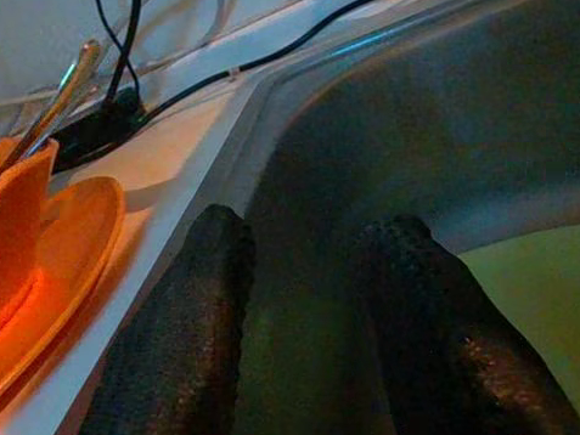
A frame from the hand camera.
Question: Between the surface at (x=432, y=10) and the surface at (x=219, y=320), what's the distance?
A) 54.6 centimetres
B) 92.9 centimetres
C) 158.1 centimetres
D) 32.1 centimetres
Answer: D

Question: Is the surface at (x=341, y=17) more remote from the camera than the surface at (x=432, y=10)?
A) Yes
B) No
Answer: A

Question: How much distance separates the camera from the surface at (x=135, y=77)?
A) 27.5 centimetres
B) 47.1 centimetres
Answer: B

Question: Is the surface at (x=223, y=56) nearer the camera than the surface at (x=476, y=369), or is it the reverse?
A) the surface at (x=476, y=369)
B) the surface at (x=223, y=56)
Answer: A

